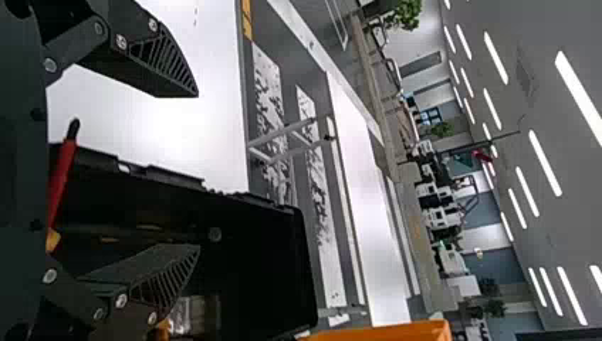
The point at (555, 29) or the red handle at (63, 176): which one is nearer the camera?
red handle at (63, 176)
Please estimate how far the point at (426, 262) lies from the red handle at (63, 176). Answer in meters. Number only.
7.063
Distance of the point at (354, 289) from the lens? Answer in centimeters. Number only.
297.2
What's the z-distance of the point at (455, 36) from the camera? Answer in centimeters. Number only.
818.7
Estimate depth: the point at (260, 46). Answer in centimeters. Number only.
264.2
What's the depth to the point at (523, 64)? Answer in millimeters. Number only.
4917
